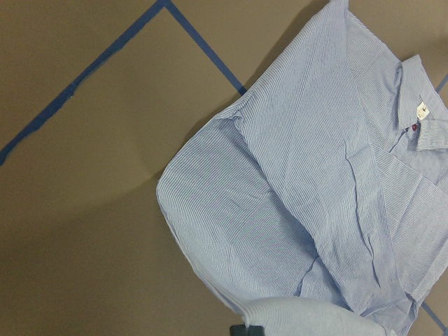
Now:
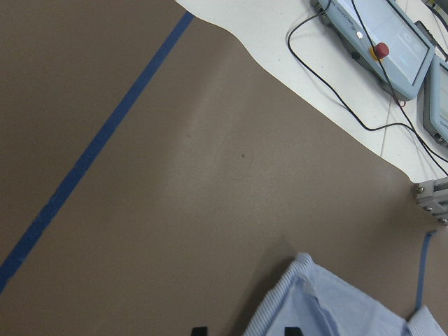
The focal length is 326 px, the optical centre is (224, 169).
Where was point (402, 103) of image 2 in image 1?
out of view
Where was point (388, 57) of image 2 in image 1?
out of view
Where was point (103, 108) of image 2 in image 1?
out of view
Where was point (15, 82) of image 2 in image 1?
out of view
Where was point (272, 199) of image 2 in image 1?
out of view
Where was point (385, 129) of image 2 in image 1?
out of view
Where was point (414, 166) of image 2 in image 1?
out of view
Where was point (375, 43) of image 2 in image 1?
out of view
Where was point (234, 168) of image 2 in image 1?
out of view
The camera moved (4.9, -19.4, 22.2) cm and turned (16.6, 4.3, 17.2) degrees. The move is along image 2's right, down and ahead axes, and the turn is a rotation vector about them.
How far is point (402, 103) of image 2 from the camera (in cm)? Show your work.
Match in image 1: out of view, so can't triangulate
Depth ≈ 68.6 cm
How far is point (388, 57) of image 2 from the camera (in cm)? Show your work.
Match in image 1: out of view, so can't triangulate
Depth ≈ 65.1 cm
